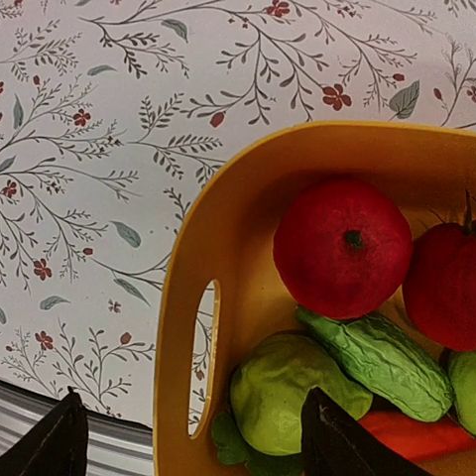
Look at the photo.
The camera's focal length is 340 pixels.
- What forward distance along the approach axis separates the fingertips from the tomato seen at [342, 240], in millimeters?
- 60 millimeters
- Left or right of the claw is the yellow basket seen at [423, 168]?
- Right
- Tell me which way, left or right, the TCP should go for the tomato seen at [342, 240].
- Right
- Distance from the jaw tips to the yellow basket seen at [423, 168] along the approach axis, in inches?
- 2.3 inches
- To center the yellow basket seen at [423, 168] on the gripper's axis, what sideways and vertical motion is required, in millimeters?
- Right 100 millimeters, up 63 millimeters
